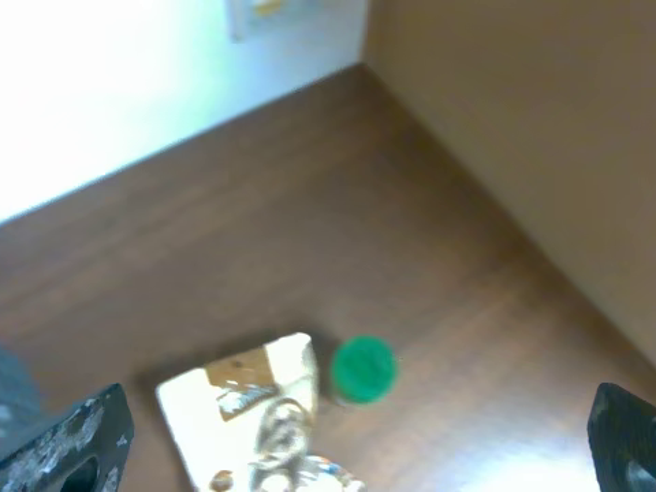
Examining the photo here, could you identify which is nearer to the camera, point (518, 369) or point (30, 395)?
point (30, 395)

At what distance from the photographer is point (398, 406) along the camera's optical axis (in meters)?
0.515

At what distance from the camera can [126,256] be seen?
0.574 metres

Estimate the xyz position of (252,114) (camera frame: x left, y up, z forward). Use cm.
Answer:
(11.5, 20.3, 69.2)

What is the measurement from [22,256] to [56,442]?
0.587m

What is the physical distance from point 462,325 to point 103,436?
1.733ft

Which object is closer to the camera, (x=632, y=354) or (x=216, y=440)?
(x=216, y=440)

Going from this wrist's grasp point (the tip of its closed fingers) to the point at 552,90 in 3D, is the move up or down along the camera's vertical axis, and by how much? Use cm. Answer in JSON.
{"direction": "up", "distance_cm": 21.5}

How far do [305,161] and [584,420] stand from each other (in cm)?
50.6

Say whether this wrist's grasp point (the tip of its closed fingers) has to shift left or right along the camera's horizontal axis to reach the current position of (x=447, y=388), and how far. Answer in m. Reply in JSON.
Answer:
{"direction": "right", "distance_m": 0.138}

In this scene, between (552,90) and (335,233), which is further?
(335,233)

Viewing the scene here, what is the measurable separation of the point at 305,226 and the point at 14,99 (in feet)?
1.118

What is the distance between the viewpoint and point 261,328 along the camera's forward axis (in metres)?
0.545

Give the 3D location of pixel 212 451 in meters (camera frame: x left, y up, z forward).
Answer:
(0.116, -0.208, 0.458)

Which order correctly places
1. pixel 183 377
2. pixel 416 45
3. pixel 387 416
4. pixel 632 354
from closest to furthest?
pixel 183 377 < pixel 387 416 < pixel 632 354 < pixel 416 45

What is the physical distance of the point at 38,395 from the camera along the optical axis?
49.4cm

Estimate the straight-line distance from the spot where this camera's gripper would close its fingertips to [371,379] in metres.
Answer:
0.367

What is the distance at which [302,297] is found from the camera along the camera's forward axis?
0.566m

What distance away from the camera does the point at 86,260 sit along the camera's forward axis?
569 millimetres

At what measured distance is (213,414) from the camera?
0.469 meters

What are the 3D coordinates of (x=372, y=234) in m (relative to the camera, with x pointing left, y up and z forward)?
(-0.063, 0.016, 0.614)

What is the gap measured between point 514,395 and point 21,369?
555 mm

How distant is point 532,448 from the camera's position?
1.649 ft

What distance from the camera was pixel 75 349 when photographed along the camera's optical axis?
521 mm

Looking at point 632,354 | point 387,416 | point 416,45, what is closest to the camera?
point 387,416

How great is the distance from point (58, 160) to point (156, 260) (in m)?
0.164

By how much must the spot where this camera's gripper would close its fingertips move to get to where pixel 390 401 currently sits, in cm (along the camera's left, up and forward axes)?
(-6.6, -14.8, 42.3)
